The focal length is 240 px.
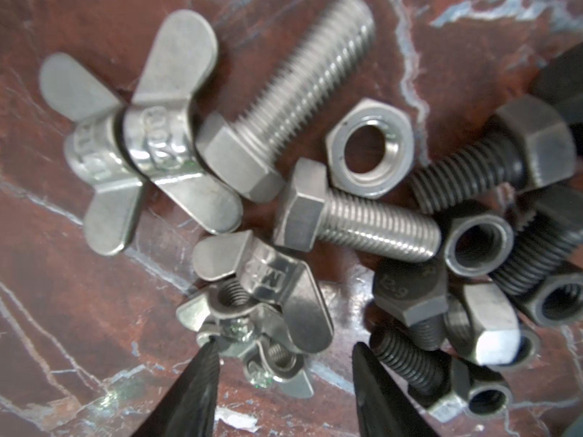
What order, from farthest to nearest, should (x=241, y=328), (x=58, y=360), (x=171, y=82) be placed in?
(x=58, y=360), (x=241, y=328), (x=171, y=82)

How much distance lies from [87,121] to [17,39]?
35 millimetres

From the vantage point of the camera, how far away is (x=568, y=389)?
0.114 metres

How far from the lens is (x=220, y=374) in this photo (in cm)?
11.5

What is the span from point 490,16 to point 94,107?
112 millimetres

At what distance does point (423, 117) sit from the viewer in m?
0.076

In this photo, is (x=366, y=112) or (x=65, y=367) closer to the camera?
(x=366, y=112)

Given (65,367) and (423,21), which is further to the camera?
(65,367)

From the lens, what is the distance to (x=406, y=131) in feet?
0.220

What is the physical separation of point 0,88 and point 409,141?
125 millimetres

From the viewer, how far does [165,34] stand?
0.205ft

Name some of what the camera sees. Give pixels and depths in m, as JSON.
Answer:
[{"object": "screws", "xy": [356, 223], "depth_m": 0.071}]

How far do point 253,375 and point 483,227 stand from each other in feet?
0.321

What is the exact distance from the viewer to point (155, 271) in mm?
97

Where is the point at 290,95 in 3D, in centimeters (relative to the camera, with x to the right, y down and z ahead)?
(0.0, -2.9, 6.1)

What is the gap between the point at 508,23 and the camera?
0.221 feet

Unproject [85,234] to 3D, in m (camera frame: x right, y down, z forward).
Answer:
(-0.063, 0.005, 0.075)

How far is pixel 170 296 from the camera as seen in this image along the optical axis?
0.101 m
